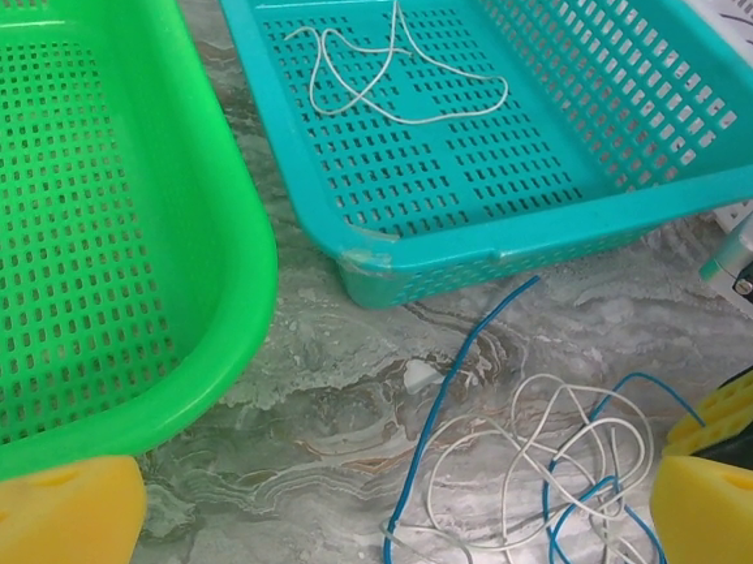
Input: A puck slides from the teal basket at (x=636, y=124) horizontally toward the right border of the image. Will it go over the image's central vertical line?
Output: No.
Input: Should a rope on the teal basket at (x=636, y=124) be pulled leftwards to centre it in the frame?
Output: Yes.
